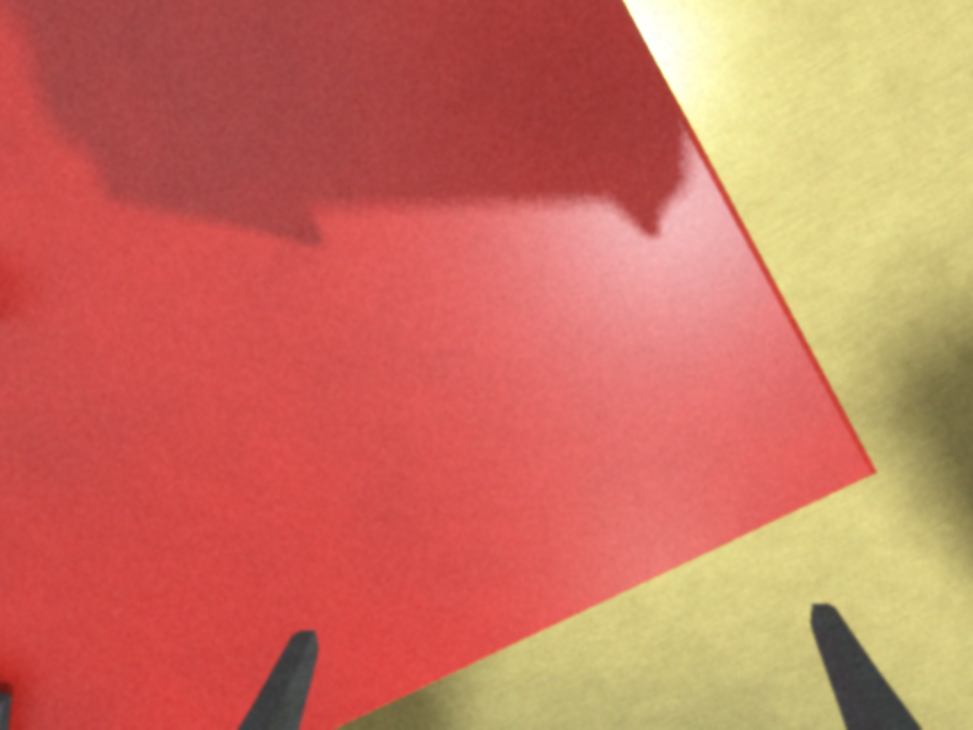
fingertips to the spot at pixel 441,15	14.0 cm
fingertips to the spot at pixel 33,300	18.2 cm
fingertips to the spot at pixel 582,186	11.8 cm
